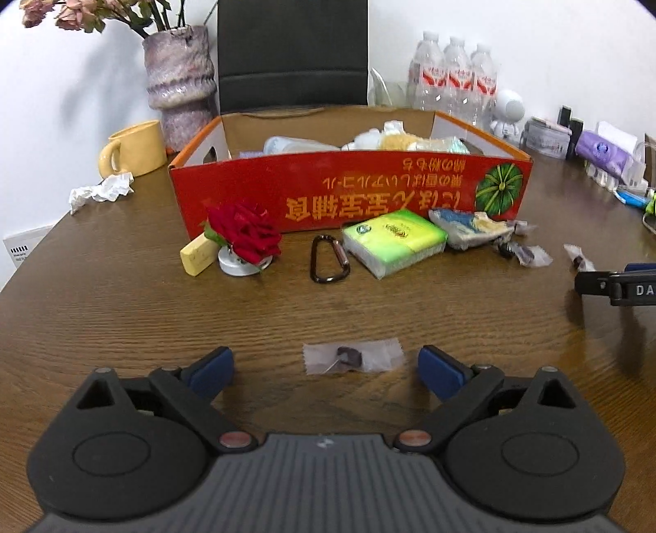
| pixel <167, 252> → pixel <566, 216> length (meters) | 0.461 |
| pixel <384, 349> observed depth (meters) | 0.164 |
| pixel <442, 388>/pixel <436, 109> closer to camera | pixel <442, 388> |
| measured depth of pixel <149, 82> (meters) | 0.398 |
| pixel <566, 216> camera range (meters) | 0.304 |
